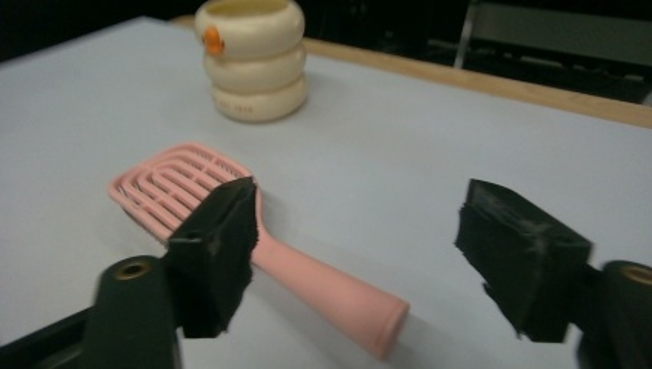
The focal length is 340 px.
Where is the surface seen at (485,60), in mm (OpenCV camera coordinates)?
(894, -690, 1864)

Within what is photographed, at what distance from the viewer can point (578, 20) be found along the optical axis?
1319mm

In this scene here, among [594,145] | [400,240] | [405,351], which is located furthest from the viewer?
[594,145]

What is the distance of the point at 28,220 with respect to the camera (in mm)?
250

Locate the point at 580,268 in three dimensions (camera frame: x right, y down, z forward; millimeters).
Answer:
(52, 17, 67)

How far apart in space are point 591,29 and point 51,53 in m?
1.73

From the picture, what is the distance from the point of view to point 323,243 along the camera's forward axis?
0.753 ft

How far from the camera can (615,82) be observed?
163.0cm

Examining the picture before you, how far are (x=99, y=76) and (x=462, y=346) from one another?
1.636 feet

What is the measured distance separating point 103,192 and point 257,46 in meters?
0.17

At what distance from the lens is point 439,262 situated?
0.712 ft

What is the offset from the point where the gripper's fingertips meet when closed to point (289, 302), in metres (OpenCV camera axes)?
(-0.030, 0.064, 0.086)

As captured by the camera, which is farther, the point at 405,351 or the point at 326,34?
the point at 326,34

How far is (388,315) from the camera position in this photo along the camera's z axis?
0.16 m

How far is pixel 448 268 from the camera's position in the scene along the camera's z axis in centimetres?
21.4

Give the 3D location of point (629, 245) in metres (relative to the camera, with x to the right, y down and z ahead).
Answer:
(0.205, 0.041, 0.223)

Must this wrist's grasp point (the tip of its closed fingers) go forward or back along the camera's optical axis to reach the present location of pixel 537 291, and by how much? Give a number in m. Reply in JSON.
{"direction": "back", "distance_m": 0.043}

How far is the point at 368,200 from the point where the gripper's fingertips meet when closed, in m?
0.15

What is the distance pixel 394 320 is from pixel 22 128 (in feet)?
1.34

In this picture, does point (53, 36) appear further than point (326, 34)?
No

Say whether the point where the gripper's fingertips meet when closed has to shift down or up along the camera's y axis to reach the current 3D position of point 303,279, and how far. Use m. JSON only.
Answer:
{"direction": "down", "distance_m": 0.045}

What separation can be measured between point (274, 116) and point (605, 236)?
0.937ft

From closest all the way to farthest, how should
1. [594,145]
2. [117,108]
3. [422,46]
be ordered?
[594,145] < [117,108] < [422,46]

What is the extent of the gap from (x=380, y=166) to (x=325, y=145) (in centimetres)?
5.7

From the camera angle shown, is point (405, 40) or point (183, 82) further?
point (405, 40)

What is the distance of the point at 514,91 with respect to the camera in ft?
1.38

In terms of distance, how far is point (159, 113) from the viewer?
35.9cm
